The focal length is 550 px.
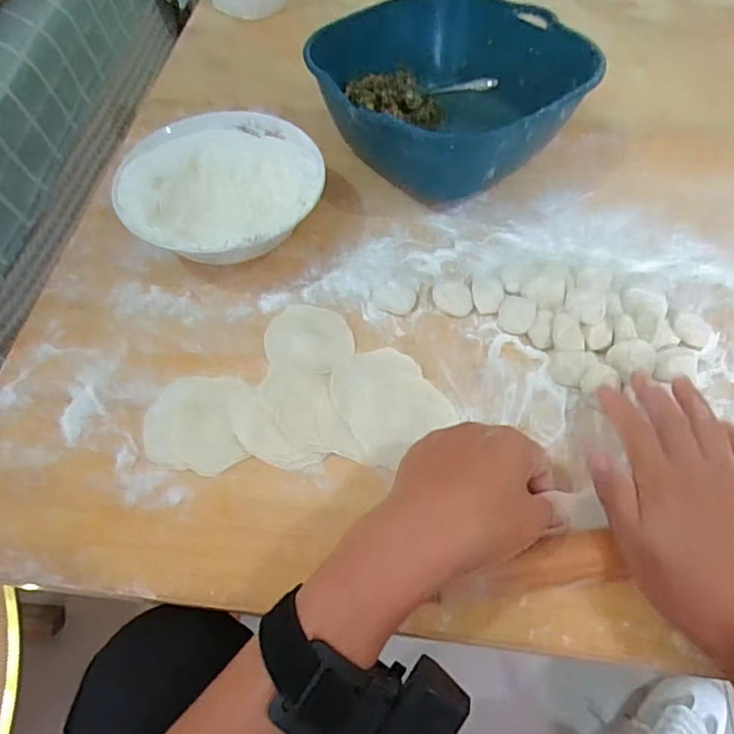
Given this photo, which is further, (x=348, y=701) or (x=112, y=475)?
(x=112, y=475)

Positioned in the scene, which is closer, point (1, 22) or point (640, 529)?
point (640, 529)

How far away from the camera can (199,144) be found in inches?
17.96

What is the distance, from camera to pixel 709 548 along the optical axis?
0.900 ft

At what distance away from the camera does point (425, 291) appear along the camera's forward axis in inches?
16.99

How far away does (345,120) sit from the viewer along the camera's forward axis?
1.478 ft

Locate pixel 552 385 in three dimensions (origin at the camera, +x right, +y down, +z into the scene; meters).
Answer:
(0.130, 0.013, 0.388)

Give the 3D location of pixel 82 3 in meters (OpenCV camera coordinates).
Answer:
(-0.462, -0.589, 0.896)

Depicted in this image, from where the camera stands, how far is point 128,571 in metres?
0.33

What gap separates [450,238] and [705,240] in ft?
0.69

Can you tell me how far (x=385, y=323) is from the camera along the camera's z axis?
417 millimetres

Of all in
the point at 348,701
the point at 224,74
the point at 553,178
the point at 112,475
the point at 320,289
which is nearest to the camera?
the point at 348,701

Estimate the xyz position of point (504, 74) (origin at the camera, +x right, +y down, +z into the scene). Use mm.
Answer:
(130, -277, 524)

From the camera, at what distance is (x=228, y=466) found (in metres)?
0.36

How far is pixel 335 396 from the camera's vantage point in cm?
37.1

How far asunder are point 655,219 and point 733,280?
7.9 centimetres

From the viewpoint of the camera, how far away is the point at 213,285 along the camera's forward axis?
1.451 ft

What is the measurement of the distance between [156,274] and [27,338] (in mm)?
105

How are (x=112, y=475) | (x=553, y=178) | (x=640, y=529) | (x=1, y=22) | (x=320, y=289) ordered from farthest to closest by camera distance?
(x=1, y=22) > (x=553, y=178) > (x=320, y=289) > (x=112, y=475) > (x=640, y=529)

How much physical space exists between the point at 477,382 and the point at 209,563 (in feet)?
0.69

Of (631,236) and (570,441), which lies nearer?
(570,441)

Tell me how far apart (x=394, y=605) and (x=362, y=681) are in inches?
1.41

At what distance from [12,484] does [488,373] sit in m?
0.32
